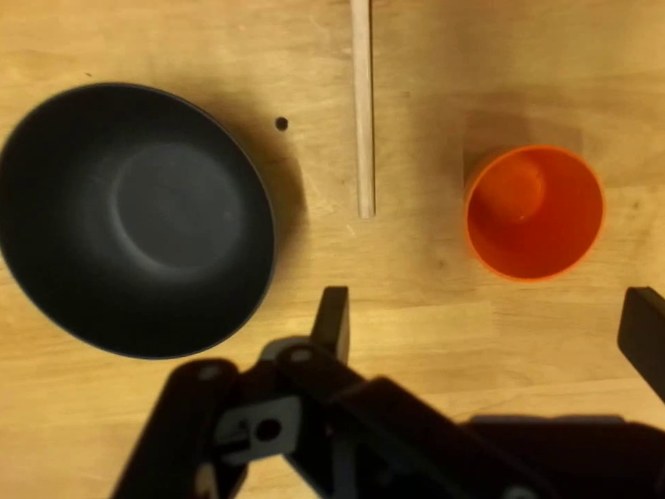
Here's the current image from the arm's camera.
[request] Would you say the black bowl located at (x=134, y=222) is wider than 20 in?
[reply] nope
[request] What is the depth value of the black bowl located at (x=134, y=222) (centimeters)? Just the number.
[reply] 37
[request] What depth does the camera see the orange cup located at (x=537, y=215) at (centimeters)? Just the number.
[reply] 35
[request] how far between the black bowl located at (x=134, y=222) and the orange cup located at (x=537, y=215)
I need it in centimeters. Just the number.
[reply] 29
